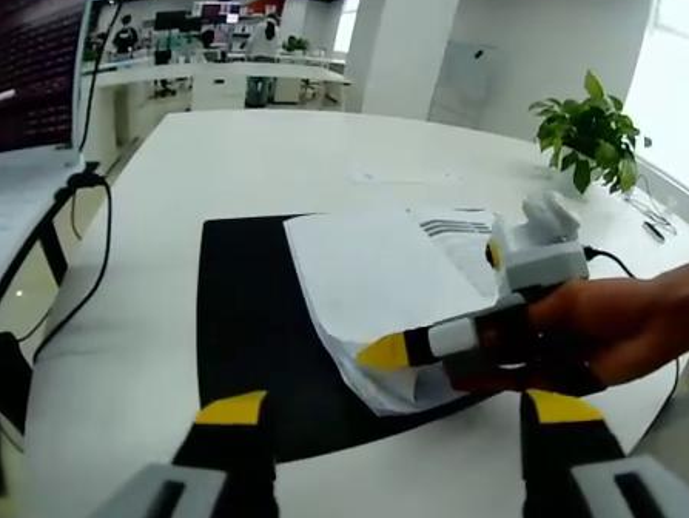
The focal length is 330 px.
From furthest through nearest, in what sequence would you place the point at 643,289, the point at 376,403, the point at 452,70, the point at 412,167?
the point at 452,70 > the point at 412,167 > the point at 376,403 > the point at 643,289

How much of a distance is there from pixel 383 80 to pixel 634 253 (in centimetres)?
265.3

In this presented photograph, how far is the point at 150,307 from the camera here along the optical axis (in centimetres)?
28.3

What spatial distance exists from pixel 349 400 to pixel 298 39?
5.950 meters

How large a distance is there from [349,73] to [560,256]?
321.0 centimetres

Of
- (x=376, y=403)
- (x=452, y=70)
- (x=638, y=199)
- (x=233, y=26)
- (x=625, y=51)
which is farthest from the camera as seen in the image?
(x=233, y=26)

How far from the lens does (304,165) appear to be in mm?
611

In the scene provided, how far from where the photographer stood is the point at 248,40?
3.581 meters

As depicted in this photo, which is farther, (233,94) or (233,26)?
(233,26)

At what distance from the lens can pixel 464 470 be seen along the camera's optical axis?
0.192 metres

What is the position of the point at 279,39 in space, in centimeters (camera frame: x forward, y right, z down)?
(378.9, -104.7, -306.4)

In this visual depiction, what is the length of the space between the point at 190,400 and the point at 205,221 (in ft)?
0.859

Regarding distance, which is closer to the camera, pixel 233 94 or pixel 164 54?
pixel 233 94

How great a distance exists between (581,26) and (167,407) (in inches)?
129.97

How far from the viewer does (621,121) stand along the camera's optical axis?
2.075 ft

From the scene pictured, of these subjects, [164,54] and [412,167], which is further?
[164,54]

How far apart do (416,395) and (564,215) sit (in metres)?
0.181

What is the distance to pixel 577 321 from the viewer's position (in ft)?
0.531

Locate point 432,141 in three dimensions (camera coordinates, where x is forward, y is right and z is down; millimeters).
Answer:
(936, 266, -368)

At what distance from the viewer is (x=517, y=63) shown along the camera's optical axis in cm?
238.5

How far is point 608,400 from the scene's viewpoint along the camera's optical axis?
23.4cm

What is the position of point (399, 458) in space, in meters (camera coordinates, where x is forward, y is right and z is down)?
(0.202, 0.035, 0.146)

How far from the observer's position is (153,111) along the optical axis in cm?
369.2
